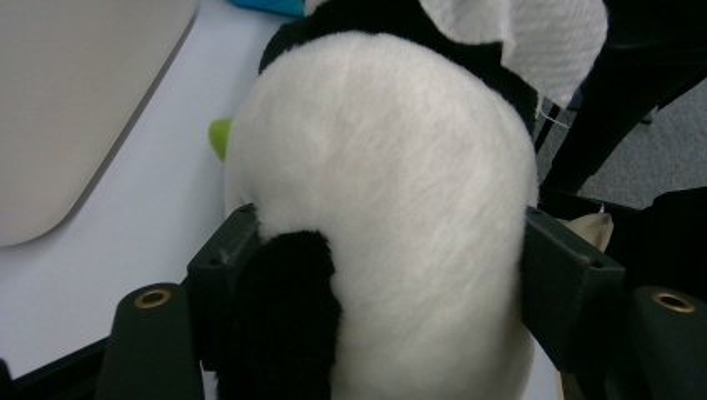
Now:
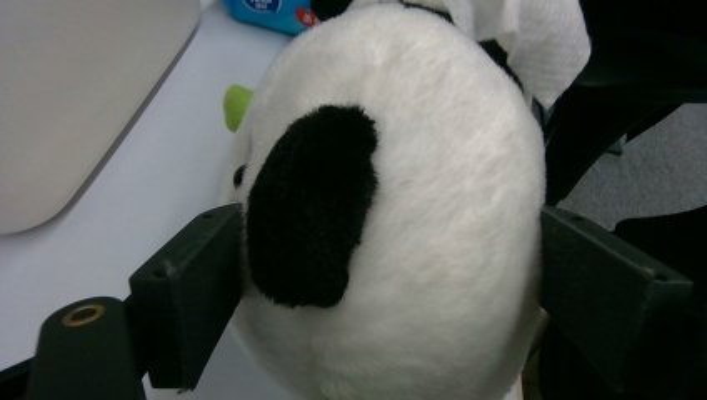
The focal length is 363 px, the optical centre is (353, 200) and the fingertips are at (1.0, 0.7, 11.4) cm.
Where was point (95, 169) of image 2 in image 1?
[98, 172]
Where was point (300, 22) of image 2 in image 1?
[302, 3]
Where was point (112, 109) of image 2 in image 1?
[110, 108]
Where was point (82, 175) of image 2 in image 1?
[83, 180]
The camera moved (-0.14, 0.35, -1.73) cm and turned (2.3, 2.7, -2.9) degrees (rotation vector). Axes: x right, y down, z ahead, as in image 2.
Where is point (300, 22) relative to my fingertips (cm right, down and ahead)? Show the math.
Match in image 1: (302, 3)
Lens distortion: small
With the camera's turn undone = (302, 3) rotated by (-2.3, -2.7, 2.9) degrees = (295, 17)
Parallax in x = 295 − 300 = -5 px, too small to triangulate
Estimated depth ≈ 31.4 cm
Right of the camera = (x − centre x) × depth ÷ focal length = (300 − 353) × 31.4 ÷ 363 = -4.6 cm
Down from the camera = (y − centre y) × depth ÷ focal length = (22 − 200) × 31.4 ÷ 363 = -15.4 cm
From the fingertips = (right, down, depth) − fingertips = (-4.6, -15.4, 31.4) − (1.0, 0.7, 11.4) = (-5.6, -16.1, 20.0) cm
Between the fingers? no
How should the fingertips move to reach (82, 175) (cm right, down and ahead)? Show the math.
Match in image 1: (83, 180)
Lens distortion: small
With the camera's turn undone = (83, 180) rotated by (-2.3, -2.7, 2.9) degrees = (57, 180)
Parallax in x = 57 − 82 = -25 px
Pixels from centre = 57 − 353 = -296 px
Depth = (focal length × move right − pixels from centre × move ahead) ÷ parallax = (363 × (-0.14) − (-296) × (-1.73)) ÷ (-25) = (-50.82 − 512.08) ÷ (-25) = -562.9 ÷ (-25) = 22.5 cm
Right of the camera ≈ -17.0 cm
Down from the camera ≈ -1.6 cm
From the fingertips = (right, down, depth) − fingertips = (-17.0, -1.6, 22.5) − (1.0, 0.7, 11.4) = (-18.0, -2.3, 11.1) cm
Between the fingers? no
